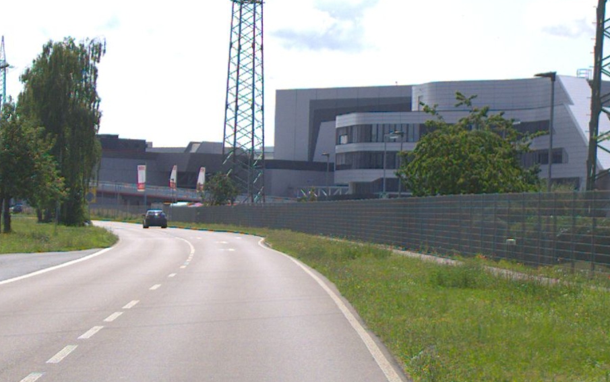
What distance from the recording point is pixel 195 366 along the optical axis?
73.2 ft

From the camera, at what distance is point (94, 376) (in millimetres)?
20730

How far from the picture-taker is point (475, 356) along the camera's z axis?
23.9 m

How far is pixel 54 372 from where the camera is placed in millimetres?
21182

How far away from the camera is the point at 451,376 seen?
19784 millimetres
